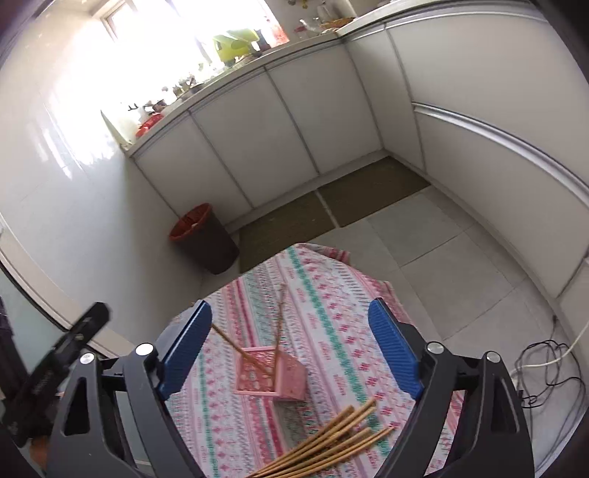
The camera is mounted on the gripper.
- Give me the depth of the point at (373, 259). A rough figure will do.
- Depth: 30 in.
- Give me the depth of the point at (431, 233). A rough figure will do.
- Depth: 28 in.
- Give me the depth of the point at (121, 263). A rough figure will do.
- Depth: 26 in.
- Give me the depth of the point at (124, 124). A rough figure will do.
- Depth: 34 in.
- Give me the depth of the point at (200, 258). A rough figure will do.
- Depth: 41 in.
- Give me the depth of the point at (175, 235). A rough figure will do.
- Depth: 40 in.
